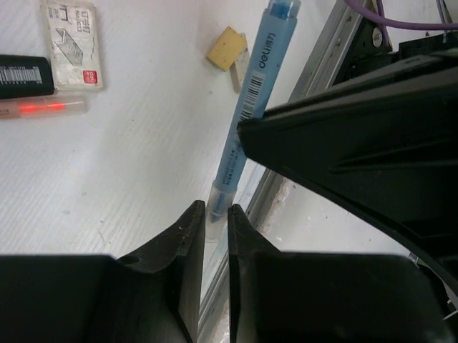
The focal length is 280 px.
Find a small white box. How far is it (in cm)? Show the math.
Pixel: (70, 43)
Endpoints: (49, 47), (97, 42)
Apparent span = sqrt((97 - 49)^2 + (47 - 42)^2) = 48 px
Physical span: about 2.9 cm
Depth = focal length * physical span / apparent span = 280 * 2.9 / 48 = 16.9 cm
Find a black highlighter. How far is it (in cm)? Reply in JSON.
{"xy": [22, 75], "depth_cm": 16.6}
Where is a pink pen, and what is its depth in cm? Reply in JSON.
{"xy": [43, 108], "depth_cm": 17.9}
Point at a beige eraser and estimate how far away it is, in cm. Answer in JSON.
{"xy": [227, 48], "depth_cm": 24.7}
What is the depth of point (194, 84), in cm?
25.2
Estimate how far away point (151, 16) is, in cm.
22.0
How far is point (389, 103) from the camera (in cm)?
8.8
